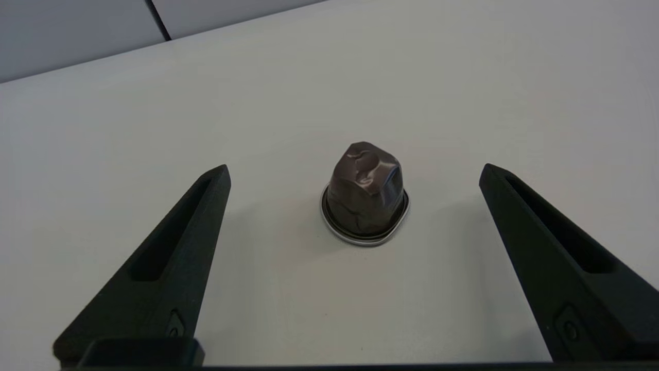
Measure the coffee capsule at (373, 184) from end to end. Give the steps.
Physical size ≈ 3.9 cm
Edges: (344, 239), (390, 153)
Apparent size = sqrt((390 - 344)^2 + (239 - 153)^2) = 98 px
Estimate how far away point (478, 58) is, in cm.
20.1
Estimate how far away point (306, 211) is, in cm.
14.6
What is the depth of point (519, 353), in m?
0.108
